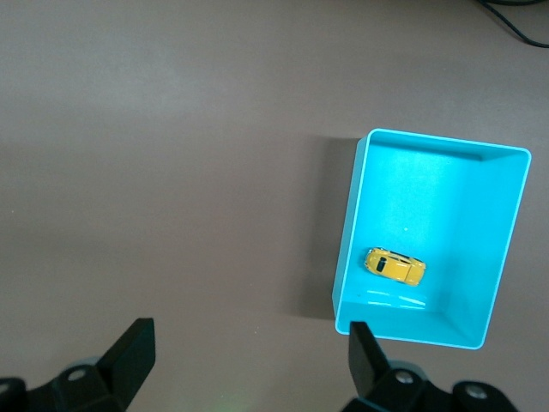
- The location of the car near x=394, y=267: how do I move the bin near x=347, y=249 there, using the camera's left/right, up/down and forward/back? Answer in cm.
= 9.9 right, 4.2 down and 8.0 forward
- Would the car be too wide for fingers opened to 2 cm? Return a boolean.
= true
